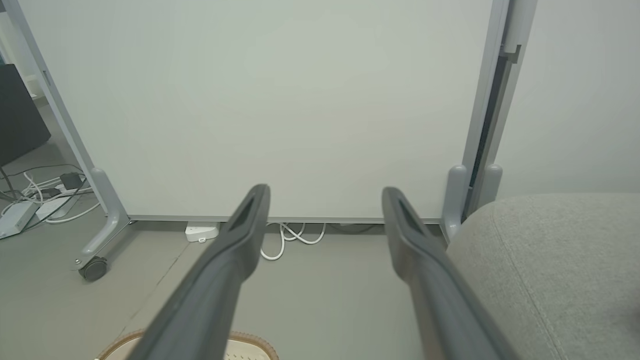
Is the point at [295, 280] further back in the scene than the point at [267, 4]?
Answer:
Yes.
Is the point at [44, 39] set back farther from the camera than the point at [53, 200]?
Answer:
No.
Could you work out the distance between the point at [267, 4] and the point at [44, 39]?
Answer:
About 519 mm.
